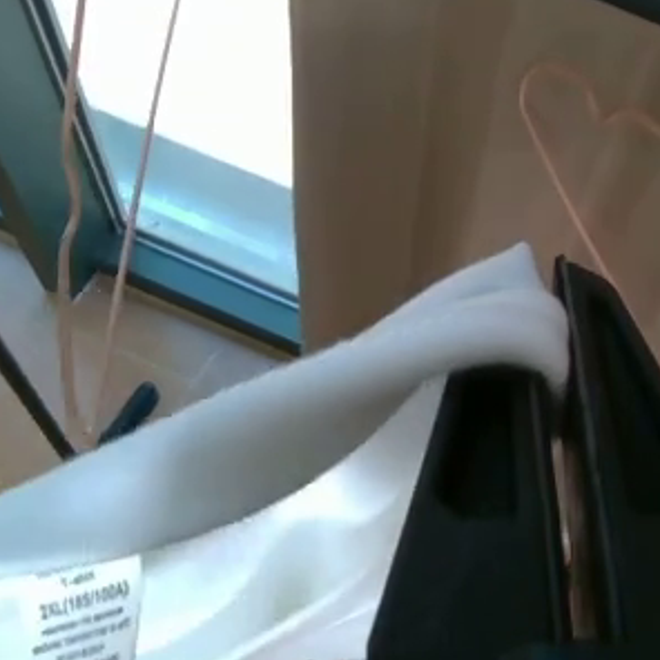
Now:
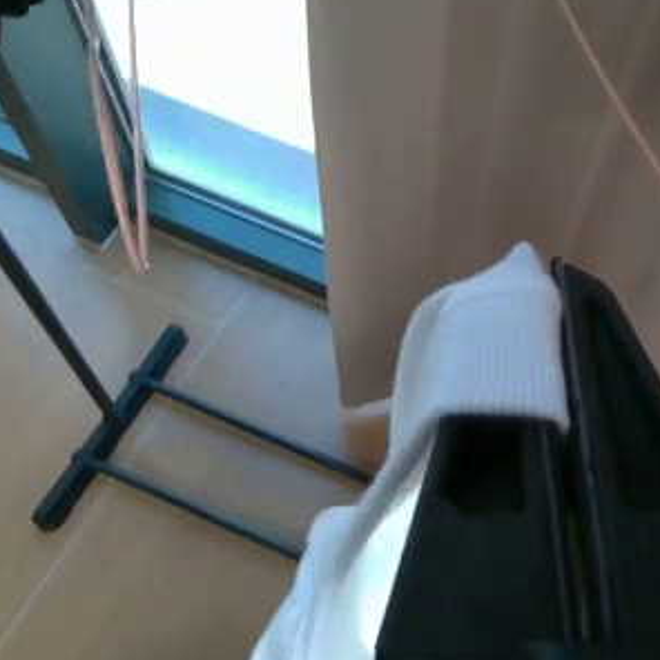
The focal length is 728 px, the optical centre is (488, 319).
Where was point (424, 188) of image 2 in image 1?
[401, 271]
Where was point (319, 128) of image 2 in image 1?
[301, 218]
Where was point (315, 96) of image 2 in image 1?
[298, 191]
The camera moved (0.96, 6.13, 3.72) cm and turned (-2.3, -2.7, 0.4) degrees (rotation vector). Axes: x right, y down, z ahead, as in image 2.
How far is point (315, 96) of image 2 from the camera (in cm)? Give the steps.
Match in image 1: (298, 191)
Lens distortion: small
With the camera's turn undone = (298, 191) rotated by (2.3, 2.7, -0.4) degrees = (332, 163)
Disparity in y = 163 − 96 = 67 px
Pixels from centre = 163 − 319 = -156 px
Depth = (focal length × move down − pixels from centre × move ahead) ÷ disparity = (728 × 6.13 − (-156) × 3.72) ÷ 67 = (4462.64 − (-580.32)) ÷ 67 = 5042.96 ÷ 67 = 75.3 cm
